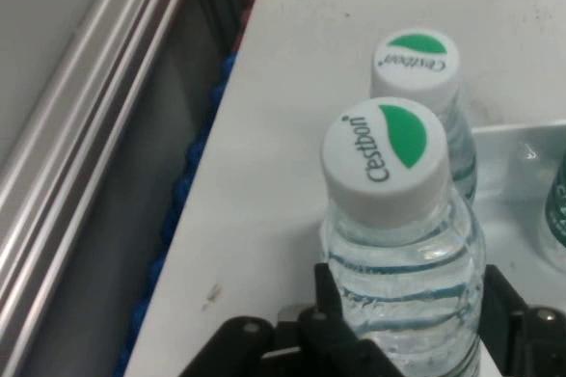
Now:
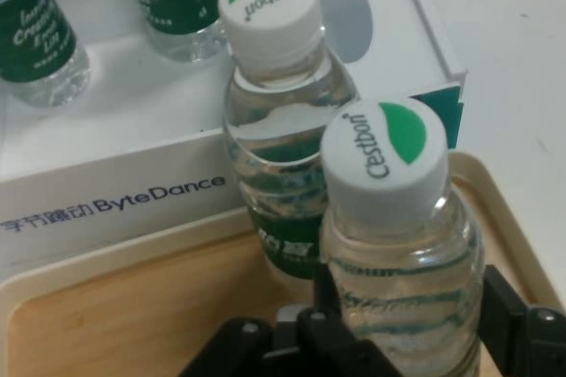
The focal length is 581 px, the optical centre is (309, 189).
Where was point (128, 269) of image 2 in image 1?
out of view
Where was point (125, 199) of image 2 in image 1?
out of view
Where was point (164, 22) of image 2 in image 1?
out of view
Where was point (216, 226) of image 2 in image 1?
out of view
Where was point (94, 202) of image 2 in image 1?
out of view
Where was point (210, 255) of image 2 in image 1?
out of view
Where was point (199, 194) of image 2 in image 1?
out of view
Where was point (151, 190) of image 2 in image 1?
out of view
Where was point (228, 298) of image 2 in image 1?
out of view
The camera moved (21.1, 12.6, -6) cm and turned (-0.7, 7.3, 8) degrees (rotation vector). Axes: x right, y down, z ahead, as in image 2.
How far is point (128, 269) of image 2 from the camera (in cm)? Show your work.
Same point in image 1: out of view, so can't triangulate
Estimated depth ≈ 35.0 cm
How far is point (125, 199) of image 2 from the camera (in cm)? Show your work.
Same point in image 1: out of view, so can't triangulate
Estimated depth ≈ 34.0 cm
